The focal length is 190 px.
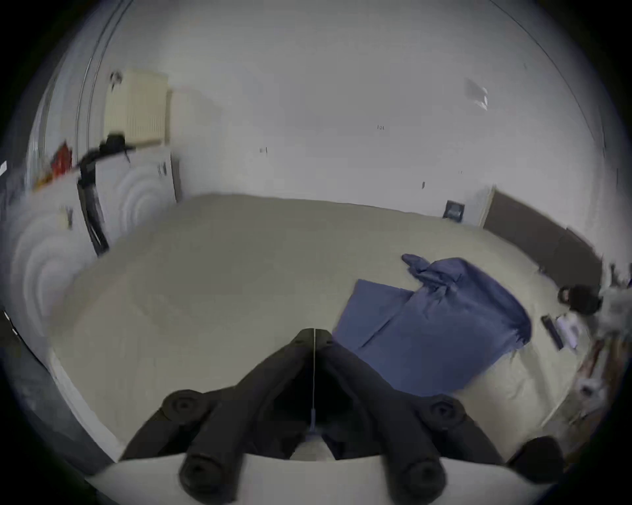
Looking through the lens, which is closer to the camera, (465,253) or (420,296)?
(420,296)

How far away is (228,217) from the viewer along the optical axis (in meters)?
0.705

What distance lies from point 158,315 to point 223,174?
0.982 m

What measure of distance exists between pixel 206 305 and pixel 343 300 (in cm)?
27.4

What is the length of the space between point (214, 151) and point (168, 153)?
0.999 feet

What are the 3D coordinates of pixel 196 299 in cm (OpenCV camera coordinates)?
(-24.6, 9.5, 32.5)

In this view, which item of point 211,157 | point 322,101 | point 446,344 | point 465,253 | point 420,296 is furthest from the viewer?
point 211,157

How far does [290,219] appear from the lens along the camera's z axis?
726mm

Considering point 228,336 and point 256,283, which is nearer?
point 228,336

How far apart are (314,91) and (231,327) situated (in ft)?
3.642

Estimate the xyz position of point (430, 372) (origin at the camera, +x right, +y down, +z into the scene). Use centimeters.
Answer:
(18.5, 19.3, 22.5)

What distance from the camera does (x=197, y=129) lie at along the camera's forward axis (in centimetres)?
83.3

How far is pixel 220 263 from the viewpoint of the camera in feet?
1.418

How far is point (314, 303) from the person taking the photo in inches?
13.90

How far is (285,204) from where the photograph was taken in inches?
35.96

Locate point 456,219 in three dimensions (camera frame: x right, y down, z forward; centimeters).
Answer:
(100.4, -24.1, 108.0)

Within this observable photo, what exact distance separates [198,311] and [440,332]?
1.540 ft

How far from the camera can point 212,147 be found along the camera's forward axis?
90.3 cm

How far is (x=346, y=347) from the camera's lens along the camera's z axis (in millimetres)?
273

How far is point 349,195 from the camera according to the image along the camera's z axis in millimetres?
1052

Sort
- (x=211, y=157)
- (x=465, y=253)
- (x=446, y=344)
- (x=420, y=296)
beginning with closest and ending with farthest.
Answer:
1. (x=446, y=344)
2. (x=420, y=296)
3. (x=465, y=253)
4. (x=211, y=157)

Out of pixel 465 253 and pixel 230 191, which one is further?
pixel 230 191

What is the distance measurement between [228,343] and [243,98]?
1167 mm
